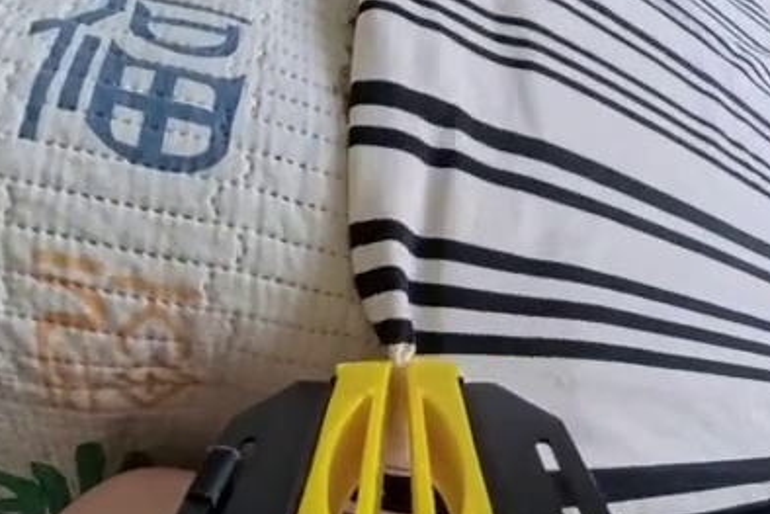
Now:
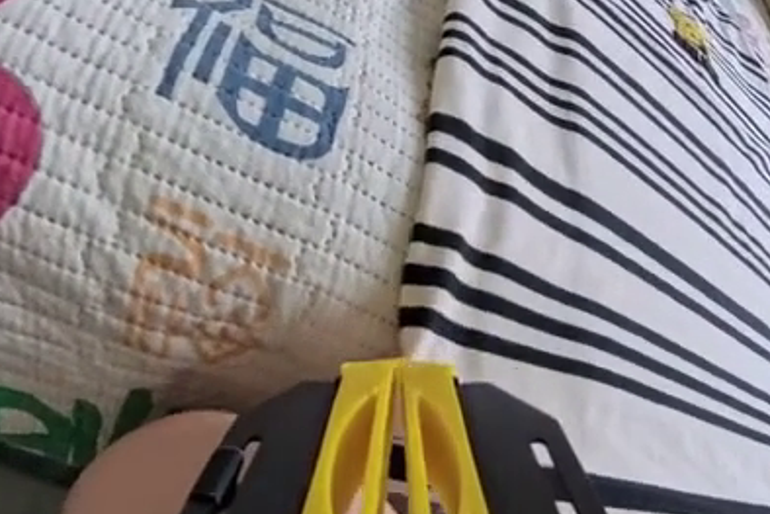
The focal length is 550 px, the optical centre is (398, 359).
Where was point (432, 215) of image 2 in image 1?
[360, 207]
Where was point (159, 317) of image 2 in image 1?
[76, 376]
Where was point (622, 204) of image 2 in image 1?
[597, 144]
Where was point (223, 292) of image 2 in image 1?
[135, 337]
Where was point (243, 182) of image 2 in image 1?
[130, 214]
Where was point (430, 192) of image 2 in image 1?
[357, 179]
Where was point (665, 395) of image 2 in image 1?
[669, 355]
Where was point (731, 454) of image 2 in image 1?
[754, 405]
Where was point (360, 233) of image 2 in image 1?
[276, 242]
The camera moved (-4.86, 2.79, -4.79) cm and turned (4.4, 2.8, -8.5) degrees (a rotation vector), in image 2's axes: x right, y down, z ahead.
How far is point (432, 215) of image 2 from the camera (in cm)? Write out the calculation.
Match in image 1: (360, 207)
Lens distortion: small
Corrected for the turn = (360, 207) rotated by (-4.4, -2.8, 8.5) degrees = (353, 245)
Parallax in x = 353 - 432 = -79 px
Pixels from centre = 353 - 398 = -45 px
Depth = (focal length × move right - pixels from centre × move ahead) / parallax = (550 × (-4.86) - (-45) × (-4.79)) / (-79) = (-2673 - 215.55) / (-79) = -2888.55 / (-79) = 36.6 cm
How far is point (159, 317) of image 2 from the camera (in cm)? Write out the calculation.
Match in image 1: (76, 376)
Lens distortion: too large to triangulate
Depth by eye ≈ 31.4 cm
